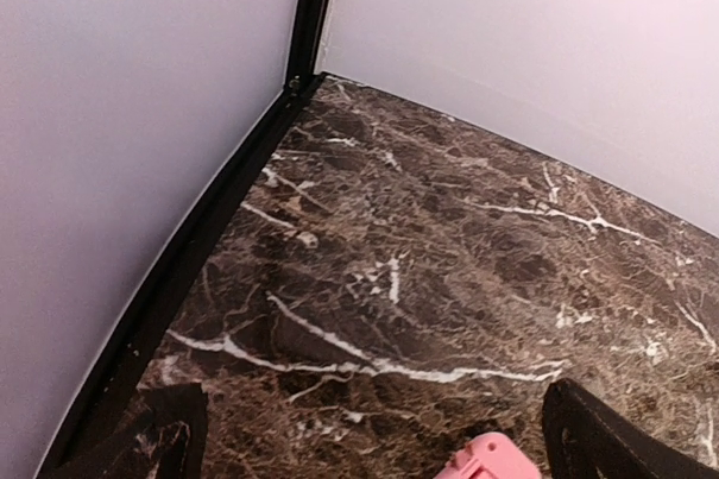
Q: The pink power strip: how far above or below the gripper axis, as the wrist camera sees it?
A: down 13.9cm
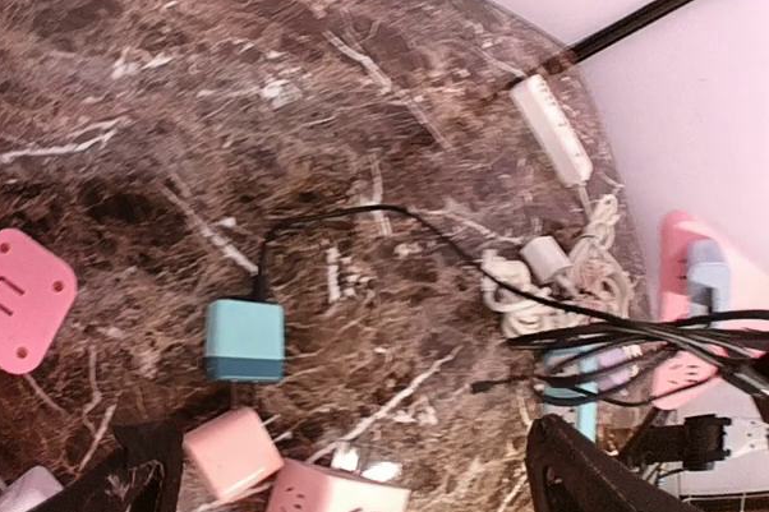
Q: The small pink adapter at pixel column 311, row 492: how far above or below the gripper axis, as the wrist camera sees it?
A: down 12.6cm
